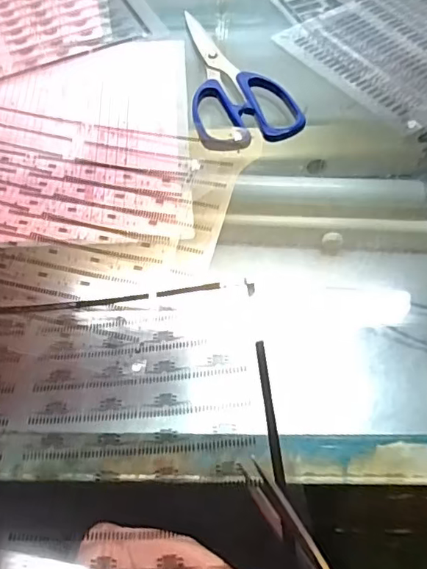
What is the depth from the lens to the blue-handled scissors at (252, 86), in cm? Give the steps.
Edge pixels: (184, 21), (306, 119)
Physical size parallel to the image plane ~ 12.6 cm
Apparent size = sqrt((306 - 184)**2 + (119 - 21)**2) = 156 px
Focal length ~ 520 px
Distance from the camera = focal length * physical size / apparent size = 520 * 12.6 / 156 = 42.0 cm
